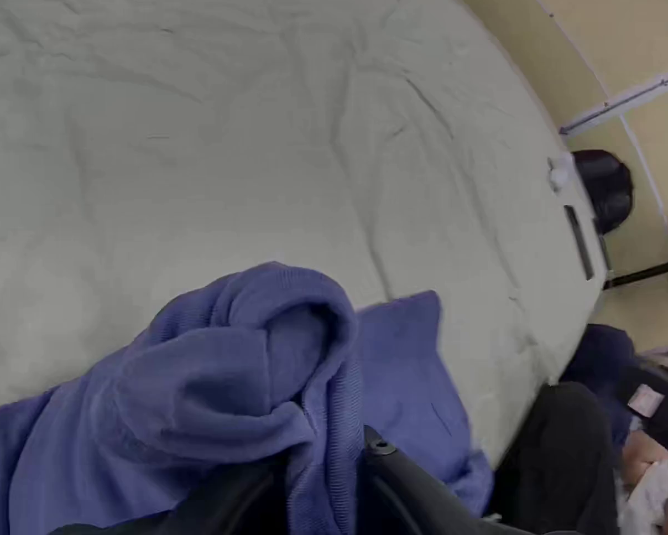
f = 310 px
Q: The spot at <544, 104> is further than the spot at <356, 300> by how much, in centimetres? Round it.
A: 82 cm
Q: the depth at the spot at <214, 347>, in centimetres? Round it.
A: 7 cm
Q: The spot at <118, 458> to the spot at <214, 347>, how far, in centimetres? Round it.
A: 5 cm
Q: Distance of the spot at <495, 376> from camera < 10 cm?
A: no
